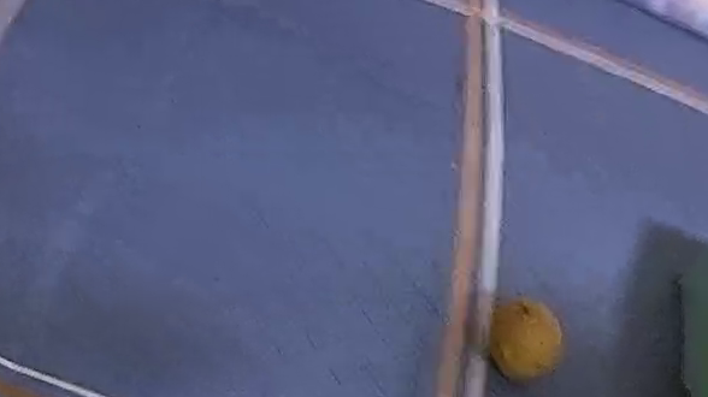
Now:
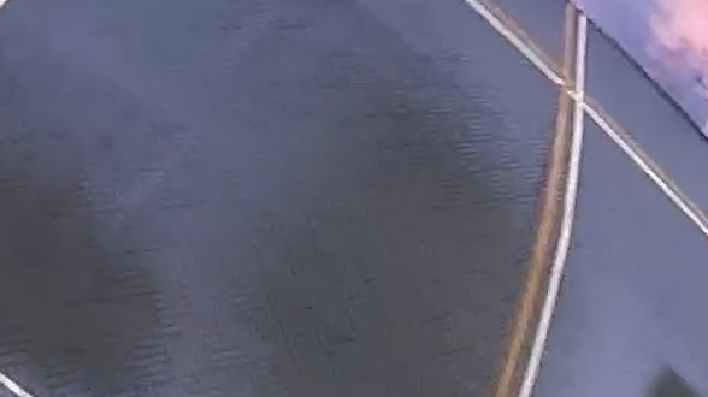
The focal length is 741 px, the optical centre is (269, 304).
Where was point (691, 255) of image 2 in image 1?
[660, 120]
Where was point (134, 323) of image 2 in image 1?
[101, 299]
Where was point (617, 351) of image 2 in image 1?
[589, 222]
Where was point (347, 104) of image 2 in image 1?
[256, 89]
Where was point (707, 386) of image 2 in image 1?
out of view
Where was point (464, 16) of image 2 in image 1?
out of view
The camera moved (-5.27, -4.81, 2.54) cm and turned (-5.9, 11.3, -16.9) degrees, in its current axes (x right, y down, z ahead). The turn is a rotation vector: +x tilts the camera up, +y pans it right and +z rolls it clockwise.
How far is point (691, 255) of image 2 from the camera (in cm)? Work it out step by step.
Match in image 1: (660, 120)
Lens distortion: too large to triangulate
Estimated depth ≈ 30.3 cm
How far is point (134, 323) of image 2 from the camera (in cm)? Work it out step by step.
Match in image 1: (101, 299)
Lens distortion: small
With the camera's turn undone = (101, 299) rotated by (5.9, -11.3, 16.9) degrees = (-41, 145)
Shift in y = 145 - 323 = -178 px
Pixels from centre = 145 - 304 = -159 px
Depth = (focal length · move down - pixels from centre · move ahead) / shift = (741 · (-4.81) - (-159) · 2.54) / (-178) = (-3564.21 - (-403.86)) / (-178) = -3160.35 / (-178) = 17.8 cm
